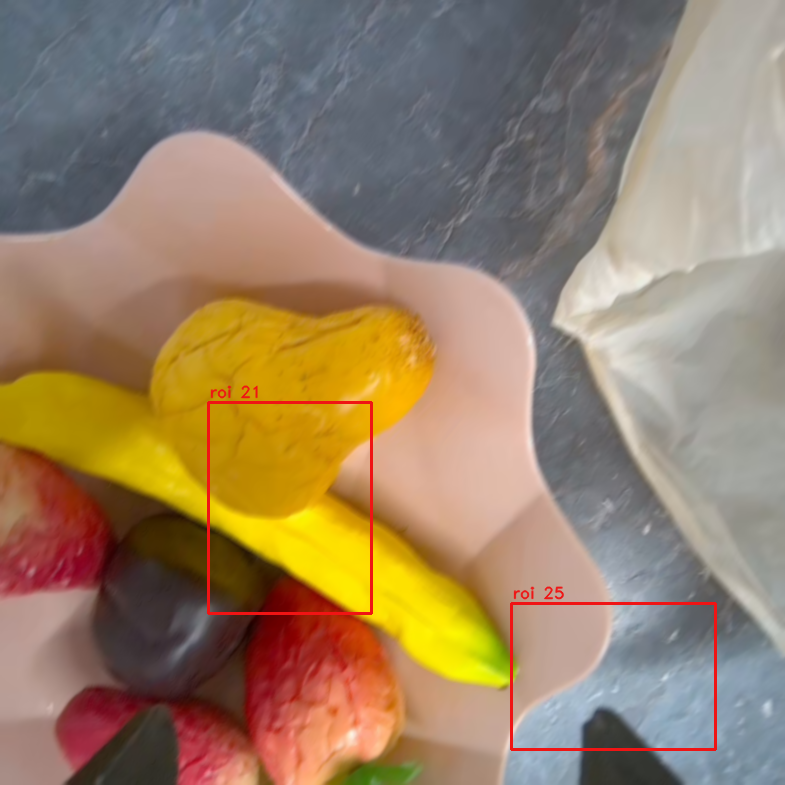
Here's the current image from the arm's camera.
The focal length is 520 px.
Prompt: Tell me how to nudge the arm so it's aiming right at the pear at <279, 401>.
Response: left: 2.3 centimeters / up: 3.5 centimeters

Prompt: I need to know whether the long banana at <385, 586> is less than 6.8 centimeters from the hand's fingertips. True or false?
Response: false

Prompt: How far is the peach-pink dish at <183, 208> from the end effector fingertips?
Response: approx. 14.9 centimeters

